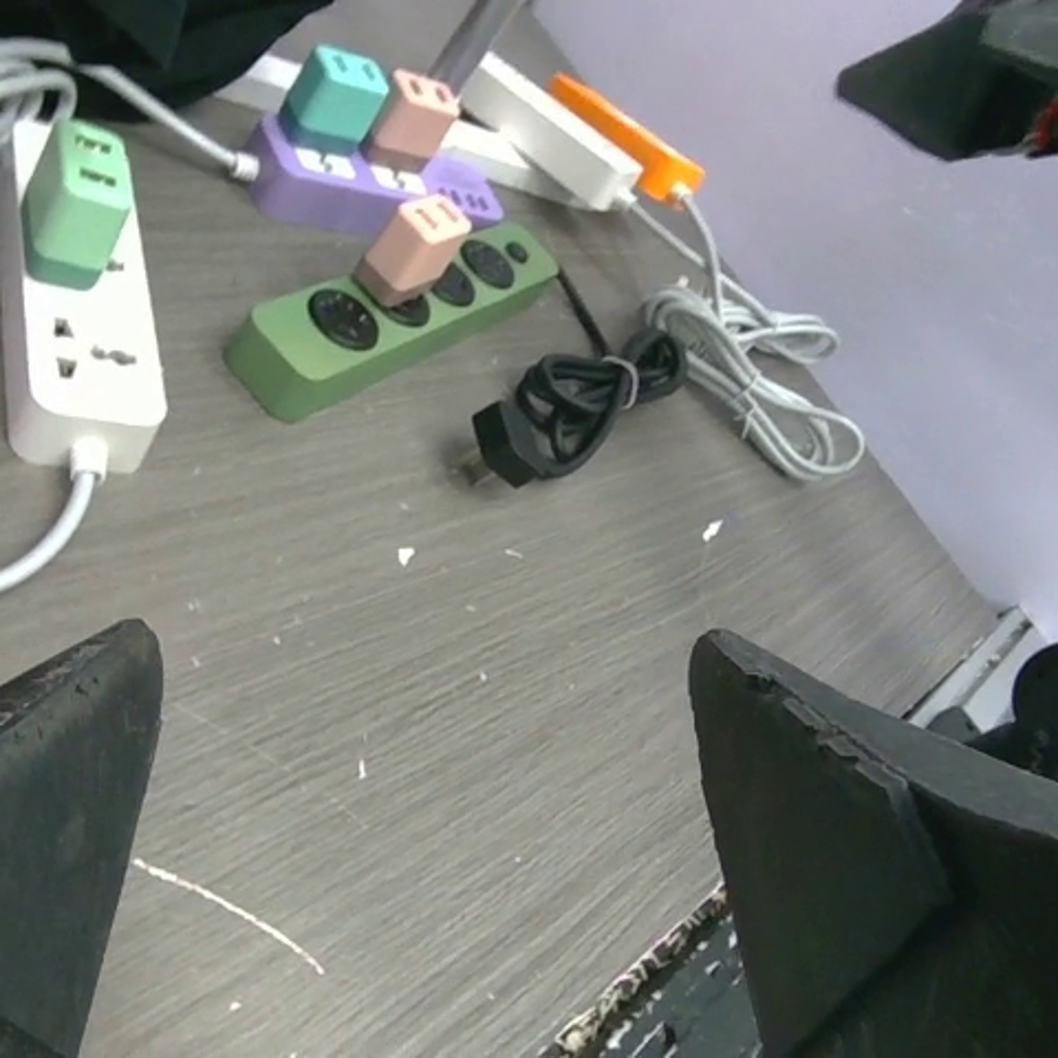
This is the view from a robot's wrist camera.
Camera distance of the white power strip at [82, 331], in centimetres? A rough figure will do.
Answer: 35 centimetres
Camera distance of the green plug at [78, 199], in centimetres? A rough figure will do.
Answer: 32 centimetres
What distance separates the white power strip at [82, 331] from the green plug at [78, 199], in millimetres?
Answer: 48 millimetres
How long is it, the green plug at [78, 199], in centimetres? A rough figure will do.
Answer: 6 centimetres
